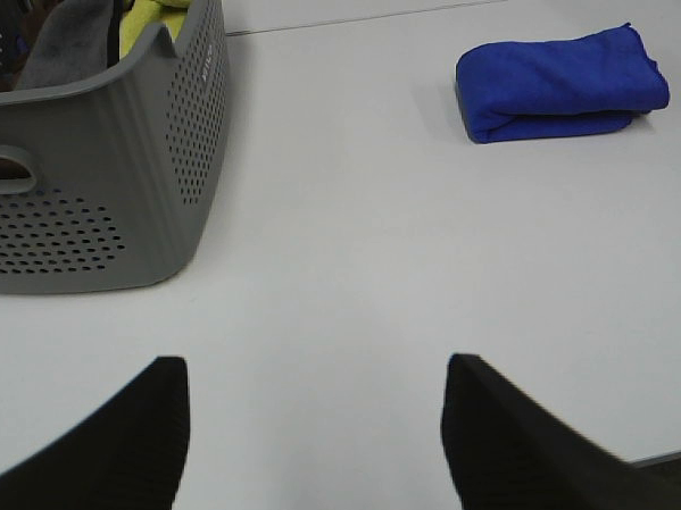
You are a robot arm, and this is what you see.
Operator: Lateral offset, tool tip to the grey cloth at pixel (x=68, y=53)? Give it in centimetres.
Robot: left 19.4 cm
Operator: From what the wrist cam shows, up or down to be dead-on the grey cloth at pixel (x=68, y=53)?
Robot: up
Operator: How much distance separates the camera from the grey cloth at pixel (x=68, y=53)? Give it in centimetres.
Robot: 45.9 cm
